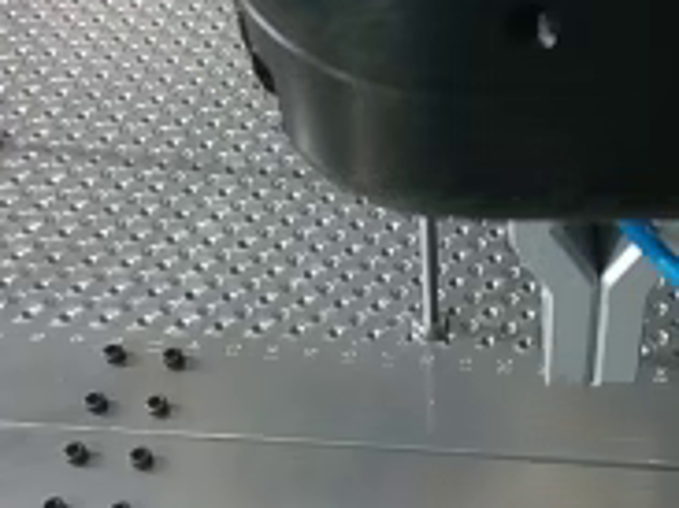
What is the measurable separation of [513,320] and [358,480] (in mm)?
125

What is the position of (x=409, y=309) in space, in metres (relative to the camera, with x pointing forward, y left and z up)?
(0.602, -0.037, -0.030)

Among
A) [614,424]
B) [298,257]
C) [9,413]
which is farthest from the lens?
[298,257]

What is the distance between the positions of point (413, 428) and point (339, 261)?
121 mm

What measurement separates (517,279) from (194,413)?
0.184 metres

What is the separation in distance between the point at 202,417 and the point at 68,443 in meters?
0.062

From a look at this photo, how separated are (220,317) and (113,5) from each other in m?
0.307

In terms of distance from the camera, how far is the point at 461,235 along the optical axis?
63.7 cm

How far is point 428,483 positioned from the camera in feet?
1.722

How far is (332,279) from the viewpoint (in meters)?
0.620

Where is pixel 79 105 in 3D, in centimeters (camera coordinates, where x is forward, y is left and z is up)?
(74.2, 16.1, 9.3)

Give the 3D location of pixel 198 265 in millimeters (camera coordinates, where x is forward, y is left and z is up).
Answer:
(636, 76, -6)

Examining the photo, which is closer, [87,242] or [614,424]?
[614,424]

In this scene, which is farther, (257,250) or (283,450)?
(257,250)

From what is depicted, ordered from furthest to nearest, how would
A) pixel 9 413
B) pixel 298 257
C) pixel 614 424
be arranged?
pixel 298 257
pixel 9 413
pixel 614 424

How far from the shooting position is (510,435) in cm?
54.0

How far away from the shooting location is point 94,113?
73.5 cm

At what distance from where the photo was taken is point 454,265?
621 mm

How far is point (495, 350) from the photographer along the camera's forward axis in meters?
0.577

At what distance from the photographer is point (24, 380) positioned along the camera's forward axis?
0.589m

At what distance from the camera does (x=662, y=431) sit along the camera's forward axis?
532mm

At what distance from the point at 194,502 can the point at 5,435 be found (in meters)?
0.102

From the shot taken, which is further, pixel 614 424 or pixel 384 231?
pixel 384 231
